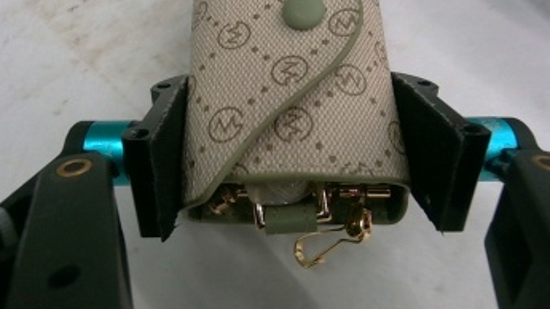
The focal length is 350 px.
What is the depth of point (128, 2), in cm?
15.3
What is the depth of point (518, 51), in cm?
14.9
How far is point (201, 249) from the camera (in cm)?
10.4
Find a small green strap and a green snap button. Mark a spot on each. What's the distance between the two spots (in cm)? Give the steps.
Small green strap: at (289, 219), depth ≈ 8.3 cm
Green snap button: at (303, 10), depth ≈ 8.9 cm
Offset across the image ≈ 5.2 cm
Depth offset = 8.9 - 8.3 = 0.6 cm
Distance = √(offset across the image² + depth offset²) = √(5.2² + 0.6²) = 5.2 cm
